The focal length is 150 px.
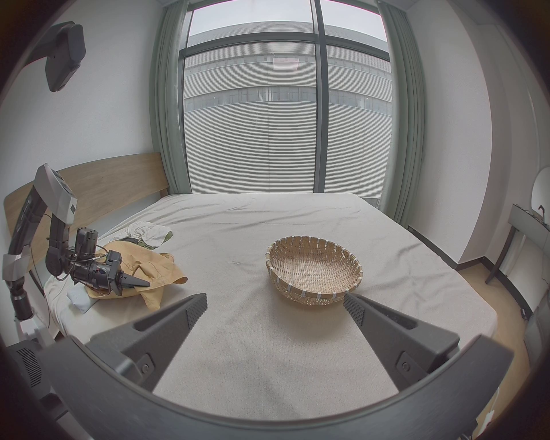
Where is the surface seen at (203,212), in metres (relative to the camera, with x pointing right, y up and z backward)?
(-0.479, 0.059, -0.936)

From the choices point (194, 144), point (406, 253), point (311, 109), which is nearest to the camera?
point (406, 253)

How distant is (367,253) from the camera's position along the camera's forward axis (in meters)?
0.520

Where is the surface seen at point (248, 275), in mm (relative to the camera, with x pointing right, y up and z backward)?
(-83, -171, -448)

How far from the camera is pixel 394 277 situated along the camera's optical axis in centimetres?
39.0

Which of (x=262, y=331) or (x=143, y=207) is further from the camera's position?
(x=143, y=207)

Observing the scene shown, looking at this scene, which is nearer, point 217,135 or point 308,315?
point 308,315

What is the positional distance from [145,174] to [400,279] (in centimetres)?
185.8

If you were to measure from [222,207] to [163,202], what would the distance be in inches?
26.43

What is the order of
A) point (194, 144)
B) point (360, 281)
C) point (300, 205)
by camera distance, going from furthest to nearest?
point (194, 144)
point (300, 205)
point (360, 281)

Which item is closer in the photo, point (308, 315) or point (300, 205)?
point (308, 315)

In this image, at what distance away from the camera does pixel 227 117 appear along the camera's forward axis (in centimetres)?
124.0

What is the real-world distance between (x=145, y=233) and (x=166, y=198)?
871 mm

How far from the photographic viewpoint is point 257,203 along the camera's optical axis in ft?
3.558

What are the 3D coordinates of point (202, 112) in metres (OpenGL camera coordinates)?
(-0.737, 1.099, -1.207)

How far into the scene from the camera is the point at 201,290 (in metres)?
0.390

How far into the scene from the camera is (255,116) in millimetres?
1241

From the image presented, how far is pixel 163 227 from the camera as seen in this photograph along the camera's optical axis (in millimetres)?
678

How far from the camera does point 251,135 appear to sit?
1.312 metres

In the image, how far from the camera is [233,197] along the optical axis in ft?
4.159

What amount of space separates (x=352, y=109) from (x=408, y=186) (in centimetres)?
93.4

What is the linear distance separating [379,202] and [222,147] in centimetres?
171.9

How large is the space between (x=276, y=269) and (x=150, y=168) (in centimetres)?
152.8
